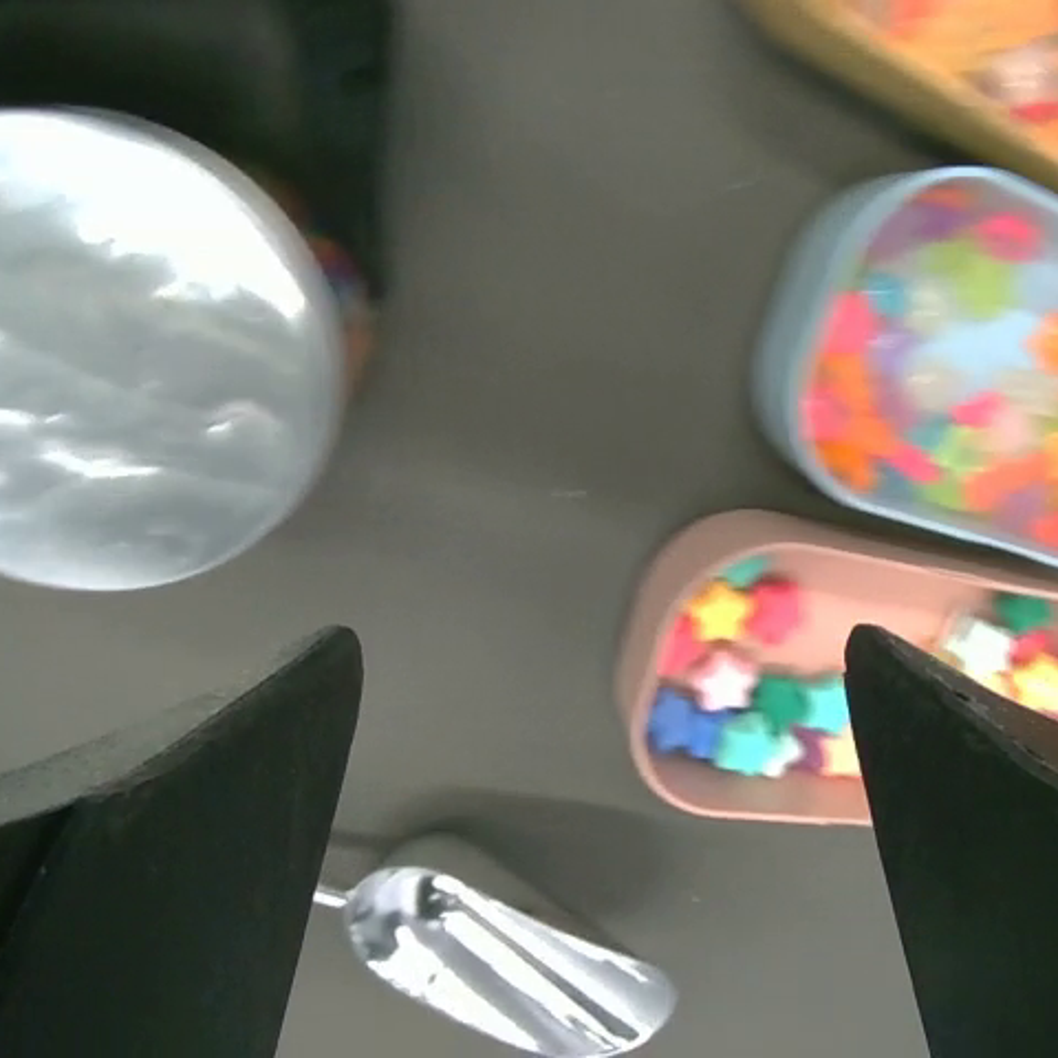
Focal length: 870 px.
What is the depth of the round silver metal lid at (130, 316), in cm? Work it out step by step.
True size ≈ 8.1 cm
Edge pixels: (130, 124), (130, 587)
Size in the image = 587 − 124 = 463 px
Distance from the camera = focal length × true size / size in the image = 870 × 8.1 / 463 = 15.2 cm
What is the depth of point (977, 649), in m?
0.33
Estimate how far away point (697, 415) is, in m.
0.29
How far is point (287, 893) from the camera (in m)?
0.12
